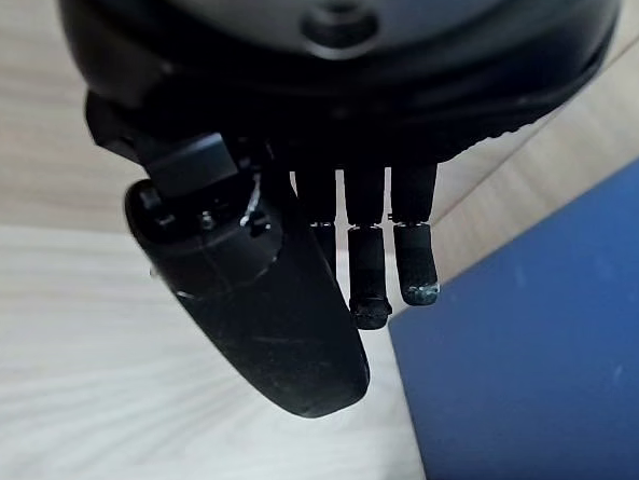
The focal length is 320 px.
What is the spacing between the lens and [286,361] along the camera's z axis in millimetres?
83

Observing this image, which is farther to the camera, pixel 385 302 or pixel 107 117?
pixel 385 302

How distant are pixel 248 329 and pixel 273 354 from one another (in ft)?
0.038

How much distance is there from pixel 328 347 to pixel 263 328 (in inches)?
0.82

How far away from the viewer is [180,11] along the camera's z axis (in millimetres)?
43

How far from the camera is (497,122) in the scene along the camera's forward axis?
6.1 cm

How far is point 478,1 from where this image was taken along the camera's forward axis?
0.136ft

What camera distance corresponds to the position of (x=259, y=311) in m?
0.070

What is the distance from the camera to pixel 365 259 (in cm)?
15.5

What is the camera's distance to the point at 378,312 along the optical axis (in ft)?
0.480

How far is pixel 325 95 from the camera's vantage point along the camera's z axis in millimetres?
49

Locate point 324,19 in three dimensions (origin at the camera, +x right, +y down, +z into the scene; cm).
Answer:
(0.1, -2.9, 4.4)

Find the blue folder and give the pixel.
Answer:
(550,350)

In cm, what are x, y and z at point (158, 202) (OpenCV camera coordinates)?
(-3.0, -0.7, 6.1)

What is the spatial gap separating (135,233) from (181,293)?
0.014m

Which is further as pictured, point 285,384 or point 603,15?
point 285,384

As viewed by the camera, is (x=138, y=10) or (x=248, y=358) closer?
(x=138, y=10)

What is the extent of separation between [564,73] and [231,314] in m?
0.073
